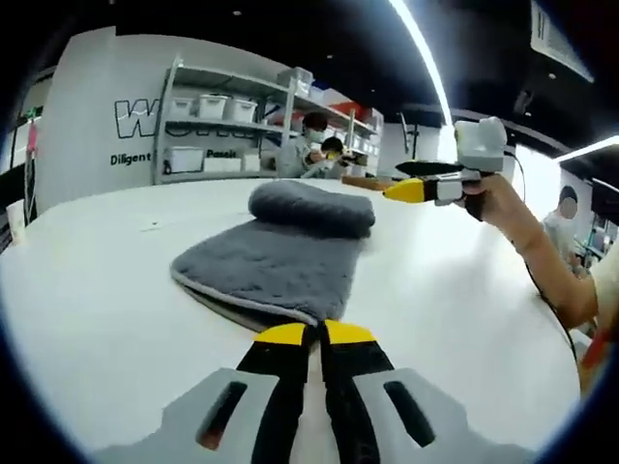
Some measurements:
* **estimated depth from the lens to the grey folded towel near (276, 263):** 18.5 cm
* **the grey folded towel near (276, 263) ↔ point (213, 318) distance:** 8.0 cm
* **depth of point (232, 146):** 248.0 cm
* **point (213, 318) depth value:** 11.9 cm
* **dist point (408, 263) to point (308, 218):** 14.7 cm
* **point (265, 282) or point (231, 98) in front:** point (265, 282)
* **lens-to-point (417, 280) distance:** 19.8 cm
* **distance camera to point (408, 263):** 24.0 cm
